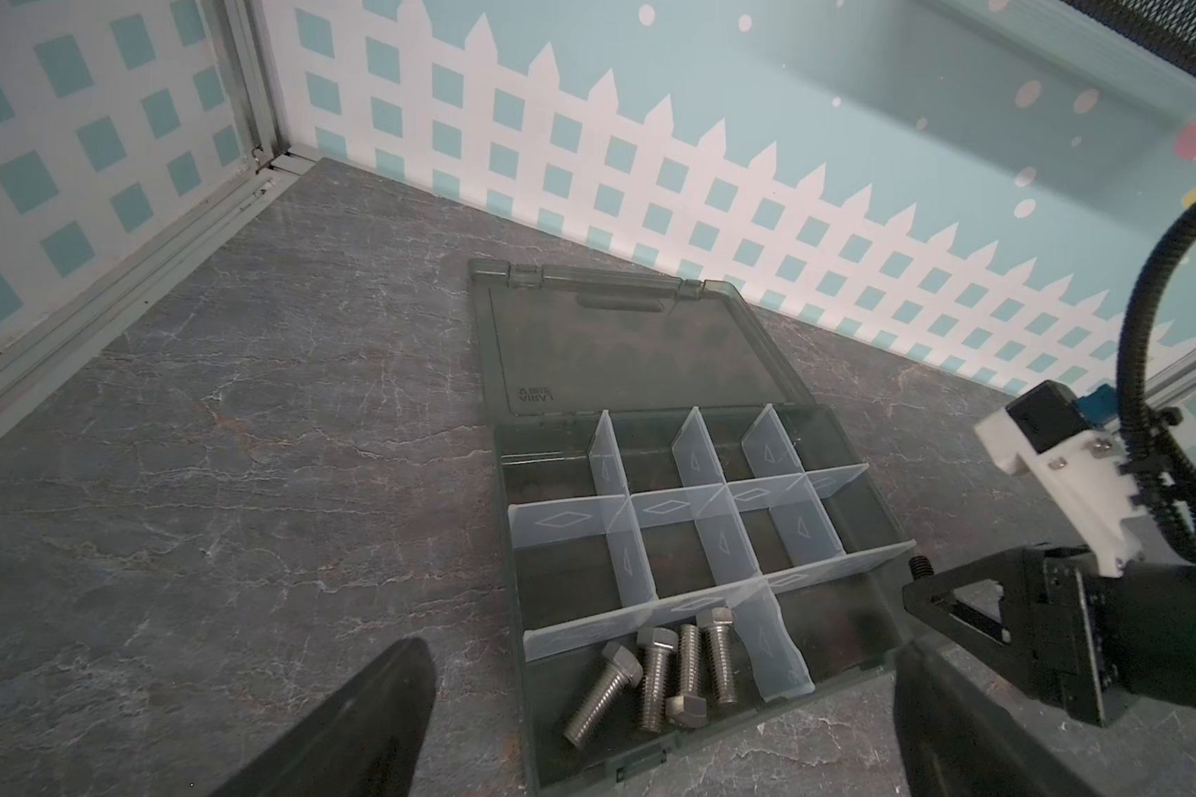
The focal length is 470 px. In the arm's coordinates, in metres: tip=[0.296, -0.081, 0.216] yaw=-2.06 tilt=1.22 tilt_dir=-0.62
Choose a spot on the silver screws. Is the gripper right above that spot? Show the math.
Silver screws: pixel (659, 679)
Where the gripper would land: (532, 773)
Offset right in the picture: about 0.071 m
Offset up in the picture: about 0.046 m
Picture right, in the arm's axes = (cos(yaw), sin(yaw)) = (cos(-2.06), sin(-2.06)) = (-0.470, -0.883)
Picture up, in the arm's axes = (-sin(yaw), cos(yaw)) = (0.883, -0.470)
Move = offset right * picture right + offset up * picture up = 0.071 * (-0.470, -0.883) + 0.046 * (0.883, -0.470) = (0.007, -0.084) m
Target = tip + move = (0.296, -0.081) + (0.007, -0.084) = (0.303, -0.165) m
Length of the move = sqrt(0.007^2 + (-0.084)^2) = 0.084 m
Lined up (within 0.02 m)? 0.084 >= 0.02, so no
